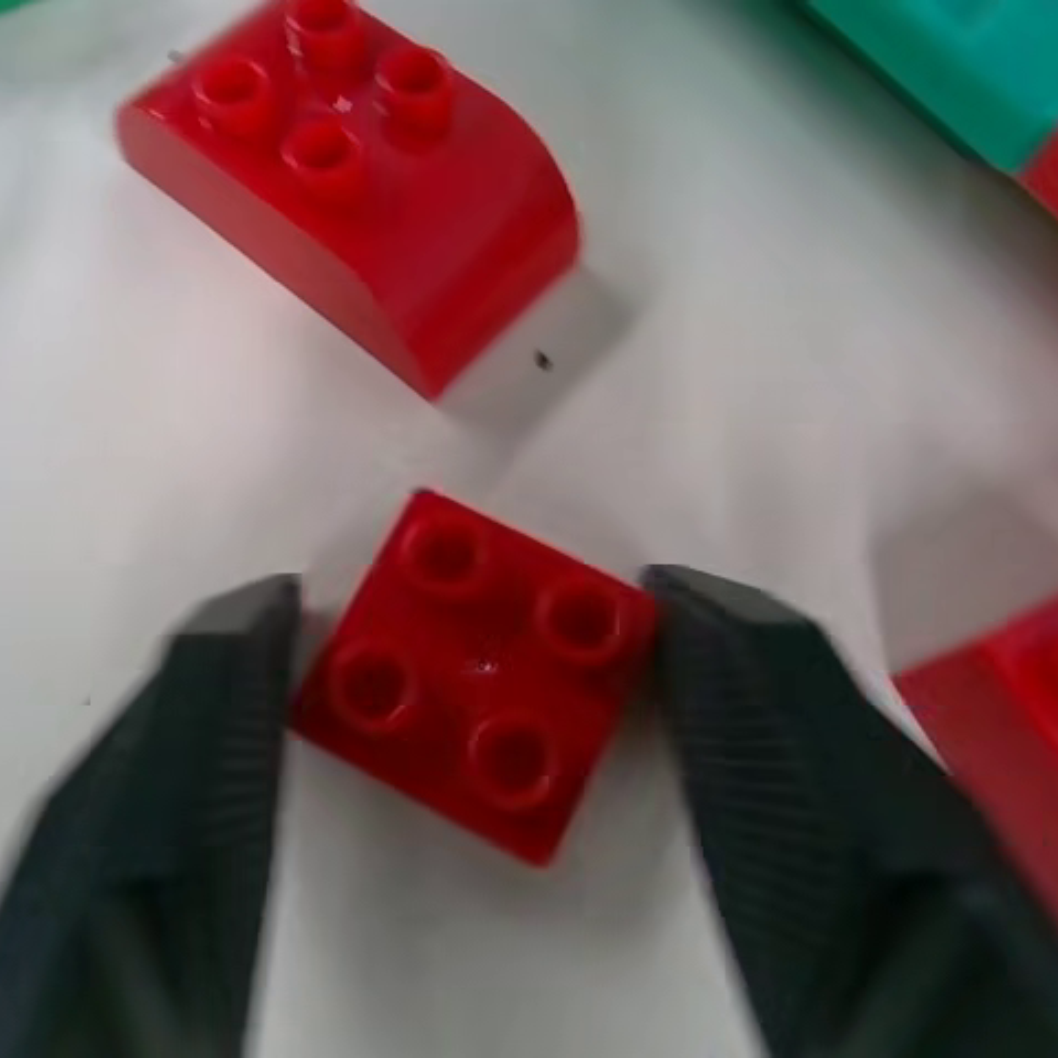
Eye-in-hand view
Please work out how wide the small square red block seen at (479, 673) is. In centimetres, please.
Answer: 3.1 centimetres
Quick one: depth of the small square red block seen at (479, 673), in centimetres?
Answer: 9.2 centimetres
